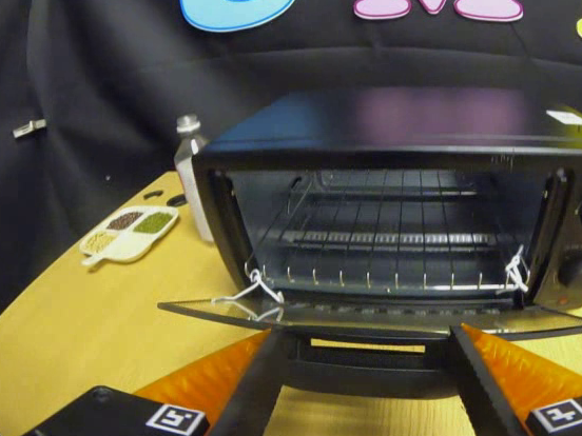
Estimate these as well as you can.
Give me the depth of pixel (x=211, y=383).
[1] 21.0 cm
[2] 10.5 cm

2

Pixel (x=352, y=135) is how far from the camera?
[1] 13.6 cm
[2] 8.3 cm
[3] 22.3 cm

3

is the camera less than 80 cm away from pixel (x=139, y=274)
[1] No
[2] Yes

2

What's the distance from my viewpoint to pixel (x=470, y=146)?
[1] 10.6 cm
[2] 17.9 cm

2

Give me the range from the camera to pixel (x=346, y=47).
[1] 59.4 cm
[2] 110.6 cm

1

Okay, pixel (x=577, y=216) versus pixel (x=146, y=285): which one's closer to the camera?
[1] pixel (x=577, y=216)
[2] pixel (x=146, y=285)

1

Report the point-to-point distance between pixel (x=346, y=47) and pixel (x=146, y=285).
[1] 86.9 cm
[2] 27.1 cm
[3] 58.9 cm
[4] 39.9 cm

3

